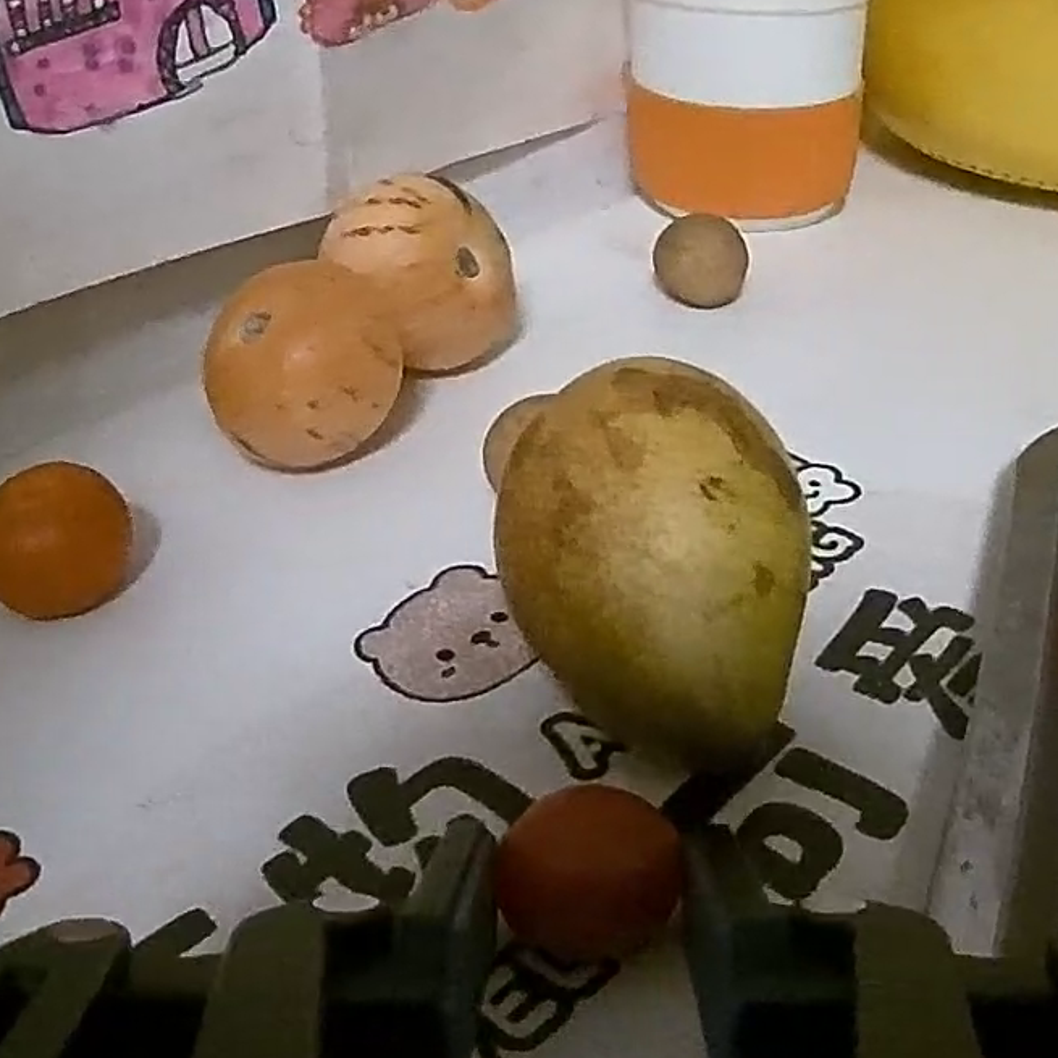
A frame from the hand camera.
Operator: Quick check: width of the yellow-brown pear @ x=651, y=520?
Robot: Something like 5.1 centimeters.
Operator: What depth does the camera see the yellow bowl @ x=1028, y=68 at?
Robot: Estimated at 36.2 centimeters.
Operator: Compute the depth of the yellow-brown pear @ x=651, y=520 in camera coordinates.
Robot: About 17.9 centimeters from the camera.
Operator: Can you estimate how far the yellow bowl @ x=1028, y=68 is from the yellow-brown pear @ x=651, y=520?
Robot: I'd say 28.0 centimeters.
